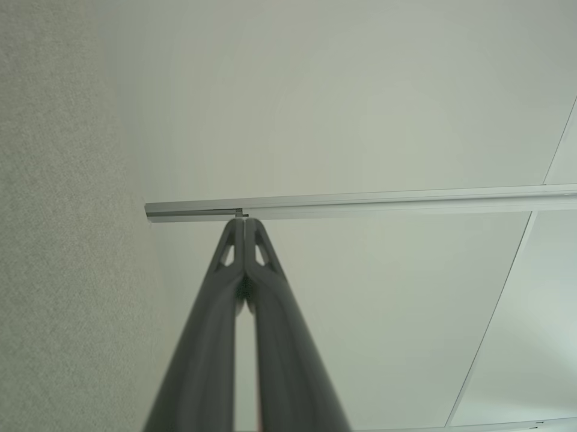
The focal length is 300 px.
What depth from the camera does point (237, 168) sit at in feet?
2.258

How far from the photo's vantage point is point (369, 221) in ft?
2.542

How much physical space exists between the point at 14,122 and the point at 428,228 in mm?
822

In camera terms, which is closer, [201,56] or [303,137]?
[201,56]

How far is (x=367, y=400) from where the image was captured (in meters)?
1.079

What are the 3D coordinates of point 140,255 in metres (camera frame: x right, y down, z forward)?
(-0.192, 0.052, 0.367)

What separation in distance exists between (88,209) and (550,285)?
3.590ft

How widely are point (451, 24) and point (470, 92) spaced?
144mm

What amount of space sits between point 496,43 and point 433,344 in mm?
812

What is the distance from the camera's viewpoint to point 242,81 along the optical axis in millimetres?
602

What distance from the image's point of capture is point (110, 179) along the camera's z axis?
0.973ft

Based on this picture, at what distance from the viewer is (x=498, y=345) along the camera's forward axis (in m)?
0.952

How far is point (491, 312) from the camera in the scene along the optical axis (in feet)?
2.947

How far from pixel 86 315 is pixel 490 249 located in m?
0.907

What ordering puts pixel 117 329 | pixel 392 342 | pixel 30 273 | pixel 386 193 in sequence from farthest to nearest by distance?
pixel 392 342 > pixel 386 193 > pixel 117 329 > pixel 30 273

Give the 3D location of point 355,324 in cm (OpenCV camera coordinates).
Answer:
(19.6, 32.1, 91.5)

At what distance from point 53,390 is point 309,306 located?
2.420 ft

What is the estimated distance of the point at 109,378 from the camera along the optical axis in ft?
0.877

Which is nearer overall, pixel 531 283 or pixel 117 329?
pixel 117 329

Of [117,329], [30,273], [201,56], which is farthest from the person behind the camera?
[201,56]

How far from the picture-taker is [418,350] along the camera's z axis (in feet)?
3.185

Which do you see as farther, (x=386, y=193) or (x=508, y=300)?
(x=508, y=300)

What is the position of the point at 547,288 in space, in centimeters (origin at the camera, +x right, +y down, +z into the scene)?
(69.7, 19.5, 86.5)
